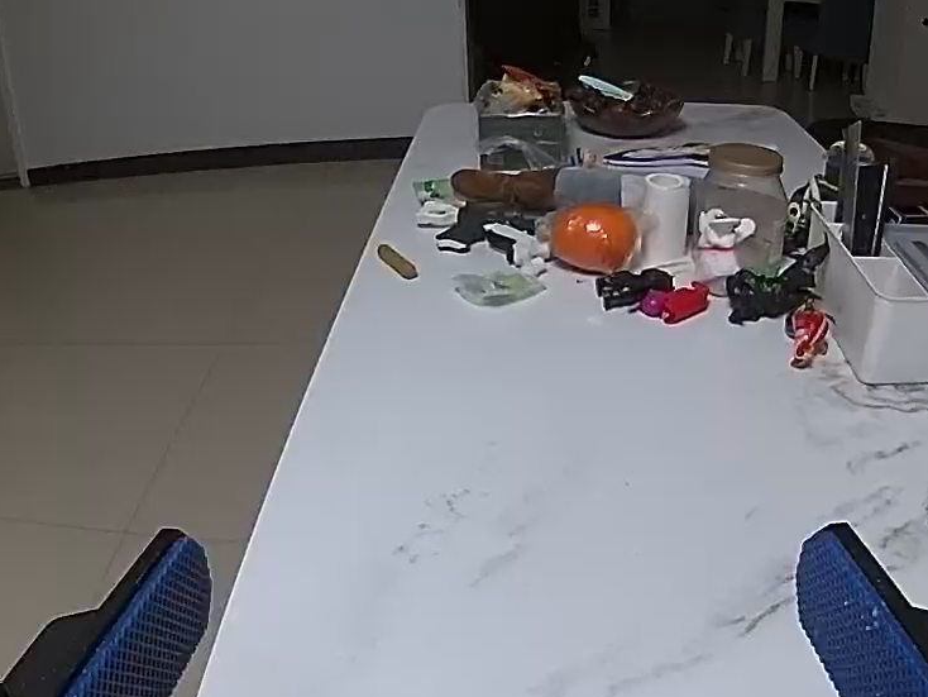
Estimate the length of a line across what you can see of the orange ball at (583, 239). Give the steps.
True size ≈ 10.3 cm
Endpoints: (550, 239), (636, 239)
Apparent size = 636 − 550 = 86 px
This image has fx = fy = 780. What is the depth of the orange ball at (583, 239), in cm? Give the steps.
Depth = focal length × true size ÷ apparent size = 780 × 10.3 ÷ 86 = 93.4 cm
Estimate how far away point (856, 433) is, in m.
0.67
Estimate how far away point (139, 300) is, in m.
2.45
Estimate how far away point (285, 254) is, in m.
2.72
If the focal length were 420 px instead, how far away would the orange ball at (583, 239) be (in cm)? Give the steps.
Depth = focal length × true size ÷ apparent size = 420 × 10.3 ÷ 86 = 50.3 cm
